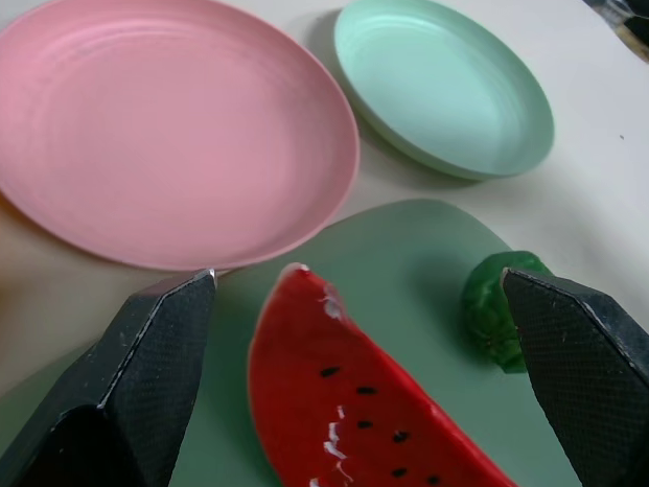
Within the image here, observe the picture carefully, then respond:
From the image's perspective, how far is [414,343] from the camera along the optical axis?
220mm

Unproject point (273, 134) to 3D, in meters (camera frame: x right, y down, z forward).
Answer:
(-0.033, -0.070, 0.266)

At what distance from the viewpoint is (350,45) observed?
0.334m

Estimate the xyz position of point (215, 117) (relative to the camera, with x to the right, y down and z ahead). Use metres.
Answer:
(-0.069, -0.080, 0.261)

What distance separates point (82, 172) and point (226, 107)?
9.8 cm

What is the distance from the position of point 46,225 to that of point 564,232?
336 mm

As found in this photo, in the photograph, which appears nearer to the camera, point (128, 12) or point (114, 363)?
point (114, 363)

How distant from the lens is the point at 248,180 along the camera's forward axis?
0.243 metres

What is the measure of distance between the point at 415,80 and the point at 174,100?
199 millimetres

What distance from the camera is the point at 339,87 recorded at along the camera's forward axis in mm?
276

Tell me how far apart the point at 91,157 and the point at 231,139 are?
0.079 metres

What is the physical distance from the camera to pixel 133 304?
0.073 m

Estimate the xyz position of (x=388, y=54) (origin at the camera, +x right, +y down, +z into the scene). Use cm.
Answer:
(5.4, -16.2, 35.2)

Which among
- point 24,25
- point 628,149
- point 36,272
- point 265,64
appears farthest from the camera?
point 628,149

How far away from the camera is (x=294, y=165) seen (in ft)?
0.843

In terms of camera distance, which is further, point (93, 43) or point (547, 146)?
point (547, 146)

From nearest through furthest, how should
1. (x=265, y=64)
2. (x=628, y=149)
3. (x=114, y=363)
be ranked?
(x=114, y=363), (x=265, y=64), (x=628, y=149)

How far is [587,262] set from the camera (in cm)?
30.5

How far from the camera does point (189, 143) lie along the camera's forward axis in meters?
0.245

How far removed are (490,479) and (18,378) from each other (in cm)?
17.6

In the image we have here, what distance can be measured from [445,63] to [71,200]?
0.324 meters

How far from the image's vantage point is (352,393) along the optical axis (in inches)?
5.49

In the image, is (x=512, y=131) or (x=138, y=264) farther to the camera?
(x=512, y=131)
